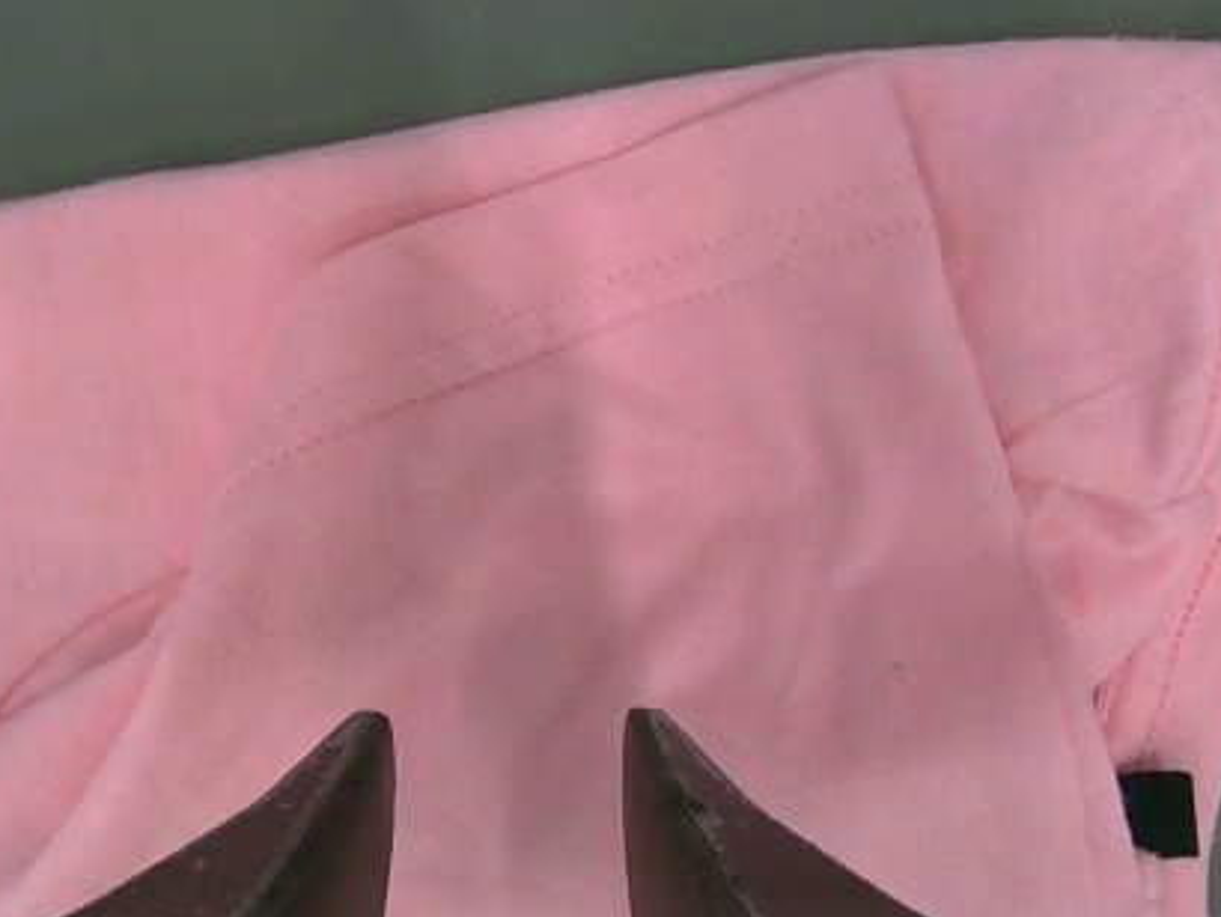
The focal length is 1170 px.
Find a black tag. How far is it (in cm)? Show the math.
Position in the image: (1162, 805)
Edge pixels: (1159, 772), (1159, 855)
Apparent size = 855 - 772 = 83 px
Real size ≈ 1.3 cm
Depth = focal length · real size / apparent size = 1170 · 1.3 / 83 = 18.3 cm
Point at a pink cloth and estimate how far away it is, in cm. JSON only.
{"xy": [897, 418], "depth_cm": 16.4}
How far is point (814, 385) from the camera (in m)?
0.164
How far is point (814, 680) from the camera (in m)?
0.170
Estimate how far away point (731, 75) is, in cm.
16.5
